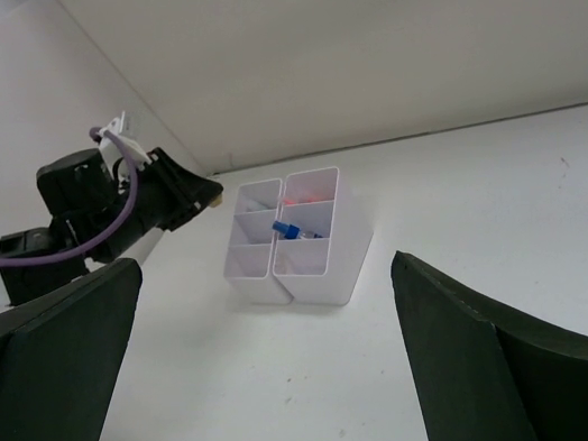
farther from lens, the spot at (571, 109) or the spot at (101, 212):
spot at (571, 109)
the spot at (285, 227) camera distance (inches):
25.5
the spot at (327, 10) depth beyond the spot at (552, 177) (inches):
4.9
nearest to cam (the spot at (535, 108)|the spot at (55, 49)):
spot at (535, 108)
